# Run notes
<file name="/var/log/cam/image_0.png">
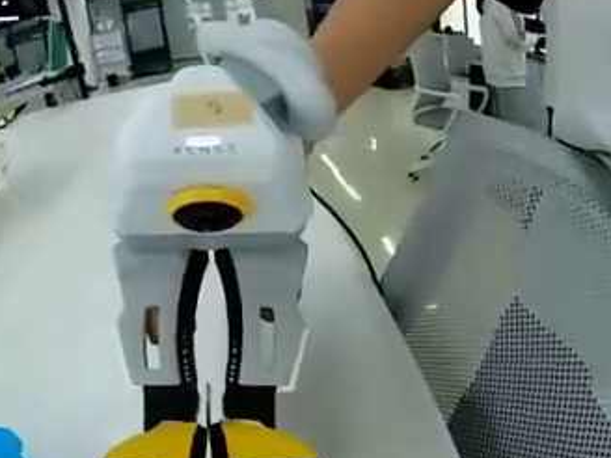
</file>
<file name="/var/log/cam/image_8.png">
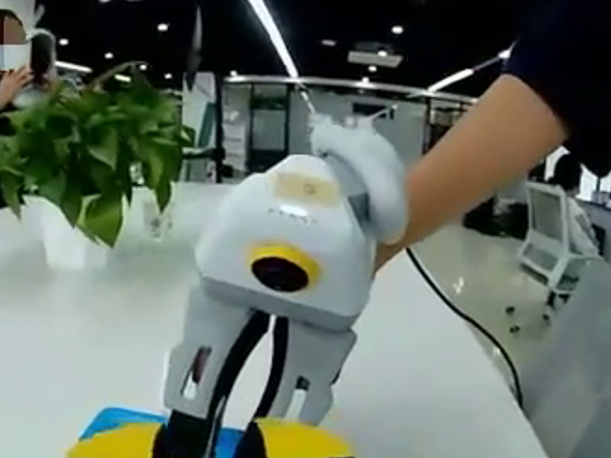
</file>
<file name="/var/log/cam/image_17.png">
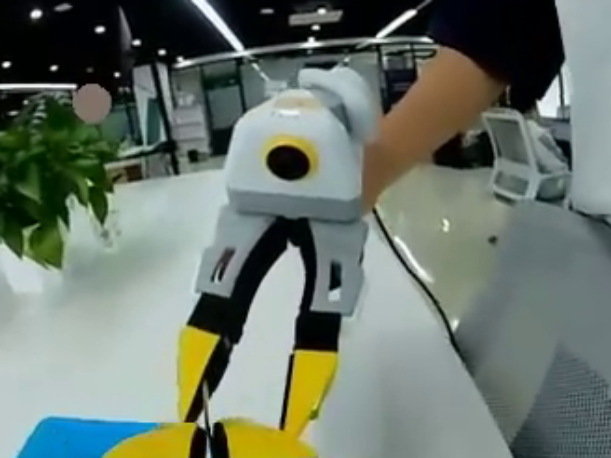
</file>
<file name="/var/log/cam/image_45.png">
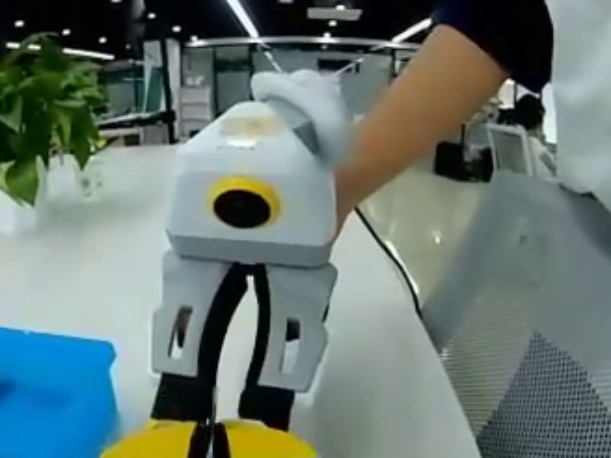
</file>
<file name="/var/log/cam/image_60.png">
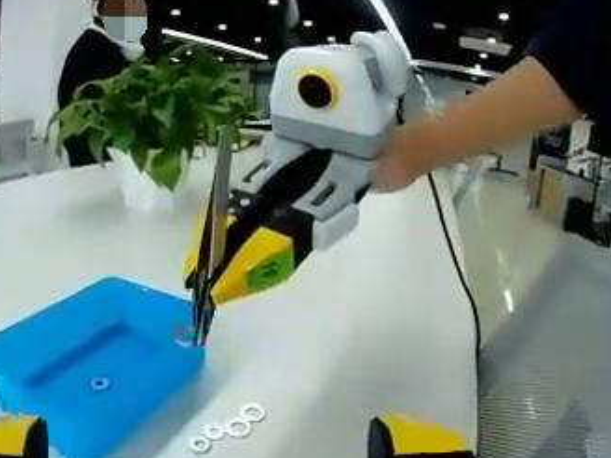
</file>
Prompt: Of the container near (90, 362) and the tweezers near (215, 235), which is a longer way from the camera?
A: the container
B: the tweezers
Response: A: the container

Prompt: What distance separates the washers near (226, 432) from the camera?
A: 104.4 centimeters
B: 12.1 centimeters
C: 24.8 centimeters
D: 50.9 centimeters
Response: C: 24.8 centimeters

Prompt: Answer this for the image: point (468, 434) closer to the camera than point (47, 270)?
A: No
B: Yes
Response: B: Yes

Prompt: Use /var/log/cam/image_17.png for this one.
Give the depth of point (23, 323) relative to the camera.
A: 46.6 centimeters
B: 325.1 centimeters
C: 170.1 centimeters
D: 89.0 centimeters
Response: A: 46.6 centimeters

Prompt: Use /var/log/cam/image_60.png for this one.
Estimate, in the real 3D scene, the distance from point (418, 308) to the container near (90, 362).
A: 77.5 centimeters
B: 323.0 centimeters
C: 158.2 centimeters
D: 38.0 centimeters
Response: D: 38.0 centimeters

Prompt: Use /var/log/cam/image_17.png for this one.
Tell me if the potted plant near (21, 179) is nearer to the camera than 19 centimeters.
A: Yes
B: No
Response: B: No

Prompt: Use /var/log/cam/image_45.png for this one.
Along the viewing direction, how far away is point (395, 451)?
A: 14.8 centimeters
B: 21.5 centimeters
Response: B: 21.5 centimeters

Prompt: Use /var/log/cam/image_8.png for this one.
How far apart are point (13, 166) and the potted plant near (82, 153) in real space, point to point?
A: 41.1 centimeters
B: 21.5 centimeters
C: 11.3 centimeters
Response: C: 11.3 centimeters

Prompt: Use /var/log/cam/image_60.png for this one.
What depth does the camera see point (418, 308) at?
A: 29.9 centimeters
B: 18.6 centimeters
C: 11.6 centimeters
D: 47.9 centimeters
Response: D: 47.9 centimeters

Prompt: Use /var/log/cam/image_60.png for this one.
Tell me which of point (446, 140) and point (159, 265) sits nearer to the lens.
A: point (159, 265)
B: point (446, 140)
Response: B: point (446, 140)

